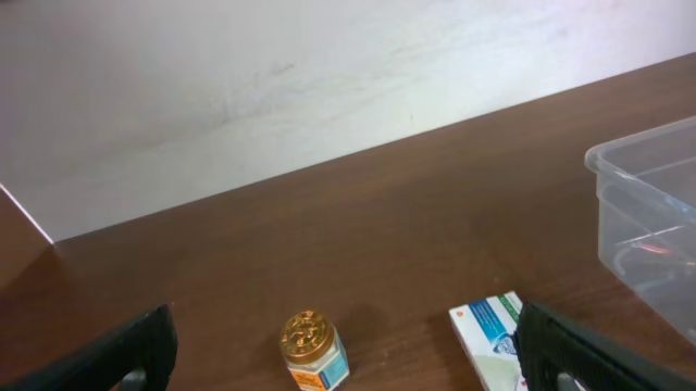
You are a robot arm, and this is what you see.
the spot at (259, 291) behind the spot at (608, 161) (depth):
11 centimeters
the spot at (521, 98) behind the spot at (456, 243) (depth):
25 centimeters
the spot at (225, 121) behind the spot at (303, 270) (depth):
19 centimeters
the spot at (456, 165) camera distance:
49 centimeters
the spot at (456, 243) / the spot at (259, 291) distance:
21 centimeters
